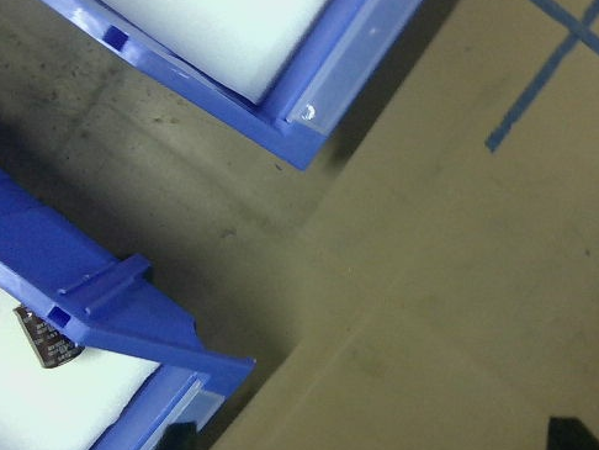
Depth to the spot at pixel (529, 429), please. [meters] 0.422 meters
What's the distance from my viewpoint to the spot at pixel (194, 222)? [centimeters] 41.1 centimeters
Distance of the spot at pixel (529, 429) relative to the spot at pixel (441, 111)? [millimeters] 247 millimeters
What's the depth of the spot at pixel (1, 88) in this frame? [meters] 0.407 meters
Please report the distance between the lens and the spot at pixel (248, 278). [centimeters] 41.5 centimeters
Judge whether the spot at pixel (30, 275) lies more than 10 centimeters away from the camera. Yes
